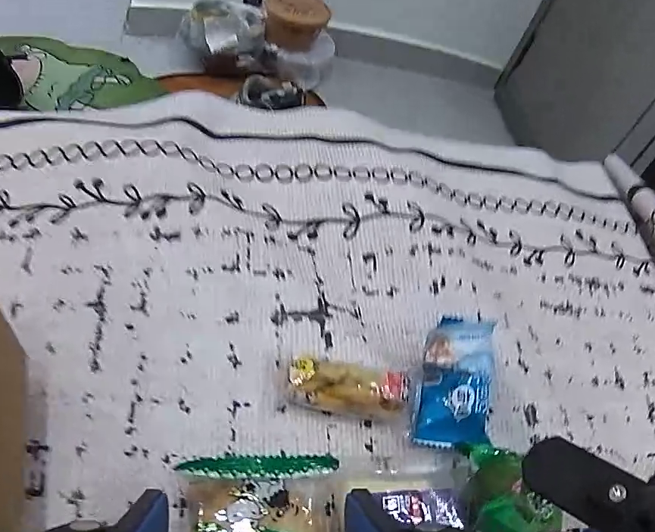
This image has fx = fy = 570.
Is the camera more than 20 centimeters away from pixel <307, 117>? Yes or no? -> Yes
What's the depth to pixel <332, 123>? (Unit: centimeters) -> 33.5 centimeters
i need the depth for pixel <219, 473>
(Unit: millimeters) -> 188 millimeters
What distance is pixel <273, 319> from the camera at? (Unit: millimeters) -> 245 millimeters
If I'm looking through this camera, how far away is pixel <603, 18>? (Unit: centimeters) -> 99.4 centimeters
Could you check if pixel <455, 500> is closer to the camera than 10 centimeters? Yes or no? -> No
